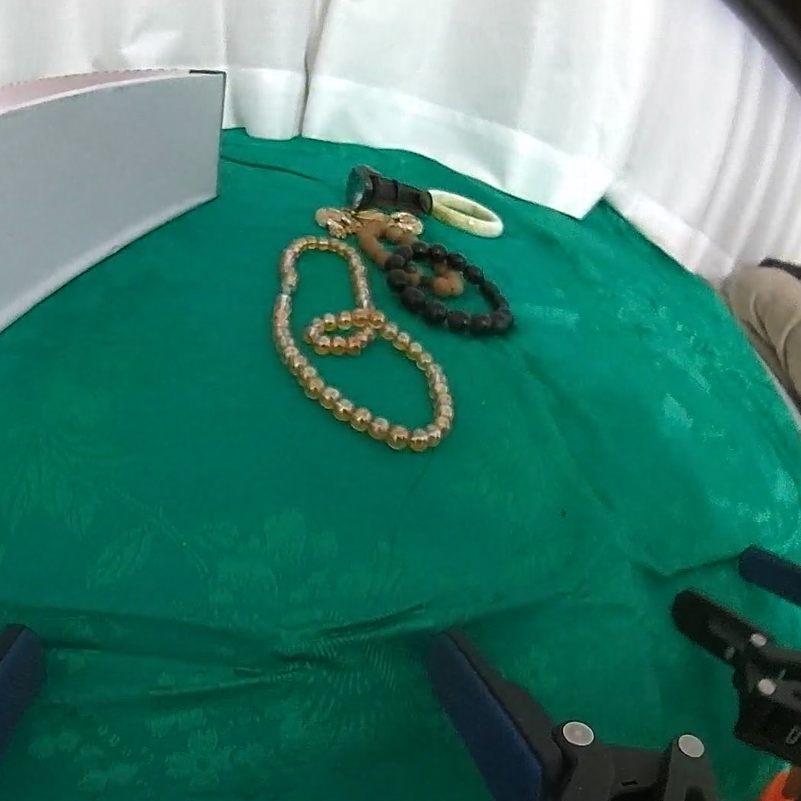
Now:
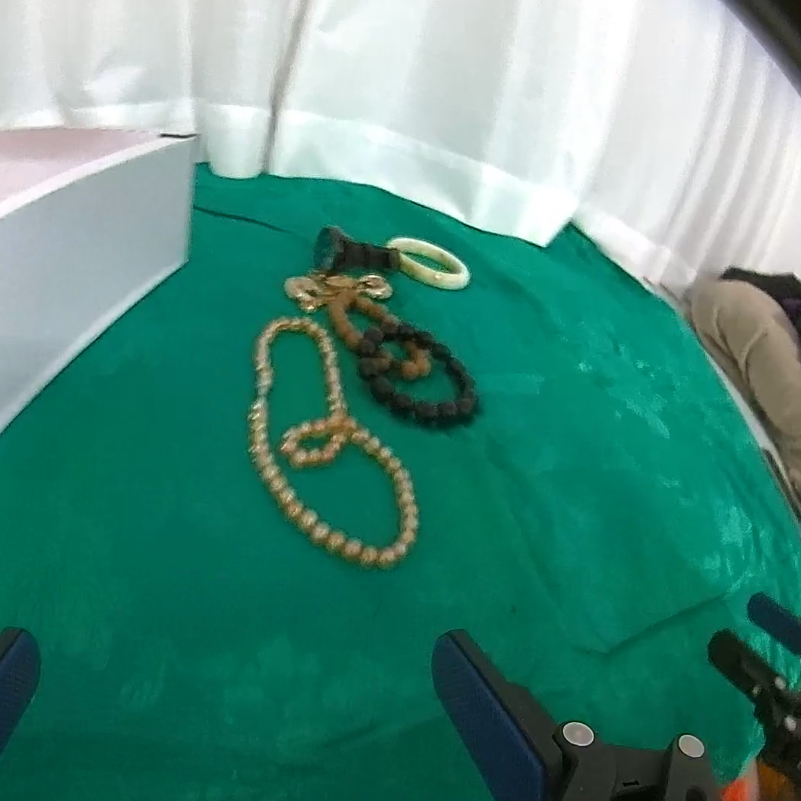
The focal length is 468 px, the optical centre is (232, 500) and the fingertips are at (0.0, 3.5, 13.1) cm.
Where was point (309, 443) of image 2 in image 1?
[333, 332]
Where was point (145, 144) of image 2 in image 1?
[173, 74]
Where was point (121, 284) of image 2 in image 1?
[144, 202]
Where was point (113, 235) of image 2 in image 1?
[138, 151]
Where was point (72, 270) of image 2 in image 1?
[94, 175]
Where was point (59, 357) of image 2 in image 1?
[75, 262]
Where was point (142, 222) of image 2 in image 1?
[169, 145]
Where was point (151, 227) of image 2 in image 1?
[177, 153]
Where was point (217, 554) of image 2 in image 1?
[227, 421]
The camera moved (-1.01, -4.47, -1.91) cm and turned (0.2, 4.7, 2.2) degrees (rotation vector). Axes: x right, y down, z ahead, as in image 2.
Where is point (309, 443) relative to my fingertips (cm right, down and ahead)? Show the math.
Match in image 1: (333, 332)
Lens distortion: small
Corrected for the turn = (333, 332) rotated by (-0.2, -4.7, -2.2) degrees = (287, 333)
Disparity in y = 333 - 443 = -110 px
Pixels from centre = 333 - 500 = -167 px
Depth = (focal length · move down - pixels from centre · move ahead) / disparity = (468 · (-4.47) - (-167) · (-1.91)) / (-110) = (-2091.96 - 318.97) / (-110) = -2410.93 / (-110) = 21.9 cm
Right of the camera = (x - centre x) · depth / focal length = (309 - 232) · 21.9 / 468 = 3.6 cm
Down from the camera = (y - centre y) · depth / focal length = (443 - 500) · 21.9 / 468 = -2.7 cm
Offset = (right, down, depth) - fingertips = (3.6, -2.7, 21.9) - (0.0, 3.5, 13.1) = (3.6, -6.2, 8.8) cm
Is that point where the fingertips would close? no
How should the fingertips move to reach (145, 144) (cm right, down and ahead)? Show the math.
Match in image 1: (173, 74)
Lens distortion: too large to triangulate
Estimated depth ≈ 20.1 cm
Right of the camera ≈ -4.9 cm
Down from the camera ≈ -19.8 cm
Offset = (right, down, depth) - fingertips = (-4.9, -19.8, 20.1) - (0.0, 3.5, 13.1) = (-4.9, -23.3, 7.0) cm
Is that point where the fingertips would close? no
